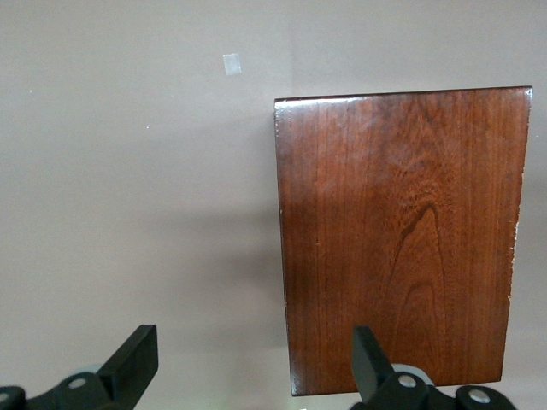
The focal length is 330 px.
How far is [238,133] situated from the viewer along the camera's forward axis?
533mm

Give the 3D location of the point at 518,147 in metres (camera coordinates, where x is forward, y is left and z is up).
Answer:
(0.337, -0.249, 0.063)

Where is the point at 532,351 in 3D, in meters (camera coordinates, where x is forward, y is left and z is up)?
(0.632, -0.492, -0.275)

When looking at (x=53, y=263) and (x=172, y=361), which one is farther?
(x=172, y=361)

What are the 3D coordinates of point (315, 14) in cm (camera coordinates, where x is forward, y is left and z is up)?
(49.7, -6.0, 29.5)

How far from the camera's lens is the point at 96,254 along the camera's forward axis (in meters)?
0.570

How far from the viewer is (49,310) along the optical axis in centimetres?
59.0

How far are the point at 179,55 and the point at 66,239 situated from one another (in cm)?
36.3

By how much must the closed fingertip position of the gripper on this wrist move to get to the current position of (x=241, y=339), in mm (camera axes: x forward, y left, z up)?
(446, 54, -180)

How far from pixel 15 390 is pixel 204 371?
579 millimetres

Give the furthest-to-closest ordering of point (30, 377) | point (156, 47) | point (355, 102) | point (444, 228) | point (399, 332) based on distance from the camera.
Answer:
point (30, 377) → point (156, 47) → point (399, 332) → point (444, 228) → point (355, 102)

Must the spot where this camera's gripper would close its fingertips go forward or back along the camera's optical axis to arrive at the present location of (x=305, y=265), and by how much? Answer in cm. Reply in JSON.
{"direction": "forward", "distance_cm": 19.6}

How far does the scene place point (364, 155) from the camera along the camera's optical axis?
33.6 cm

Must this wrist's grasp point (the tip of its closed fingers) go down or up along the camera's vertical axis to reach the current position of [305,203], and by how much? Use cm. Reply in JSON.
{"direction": "up", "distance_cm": 6.7}

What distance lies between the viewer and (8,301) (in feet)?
1.915

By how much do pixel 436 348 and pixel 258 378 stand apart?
1.197 ft

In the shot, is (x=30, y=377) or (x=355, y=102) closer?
(x=355, y=102)

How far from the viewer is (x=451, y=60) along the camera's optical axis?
0.516 meters

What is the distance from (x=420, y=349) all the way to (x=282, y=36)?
47.3cm

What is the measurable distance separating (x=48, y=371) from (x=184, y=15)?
67.3cm

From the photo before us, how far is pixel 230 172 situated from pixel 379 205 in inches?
10.86

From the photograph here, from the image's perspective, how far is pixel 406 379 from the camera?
0.102 meters

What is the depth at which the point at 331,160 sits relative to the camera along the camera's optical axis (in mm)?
336

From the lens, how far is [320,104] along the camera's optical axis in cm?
32.5

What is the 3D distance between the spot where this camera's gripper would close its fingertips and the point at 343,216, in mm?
209

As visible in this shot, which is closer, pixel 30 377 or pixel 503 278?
pixel 503 278

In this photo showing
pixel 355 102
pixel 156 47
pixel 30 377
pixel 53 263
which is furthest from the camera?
pixel 30 377
